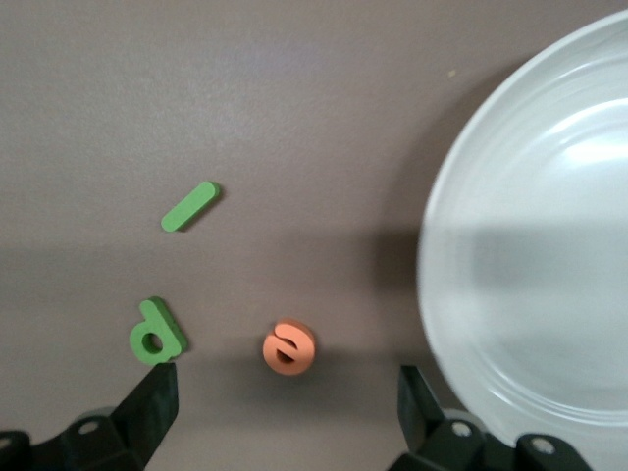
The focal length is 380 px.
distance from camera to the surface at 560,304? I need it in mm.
It's 177 mm away.
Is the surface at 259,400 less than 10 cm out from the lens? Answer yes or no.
no
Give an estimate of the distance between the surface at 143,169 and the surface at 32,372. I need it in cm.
Estimated: 13.0 cm.
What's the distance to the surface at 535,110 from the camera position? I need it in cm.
Close to 16.2 cm.
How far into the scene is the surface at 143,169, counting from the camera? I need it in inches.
7.4 in or so.
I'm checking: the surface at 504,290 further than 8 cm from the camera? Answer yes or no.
yes
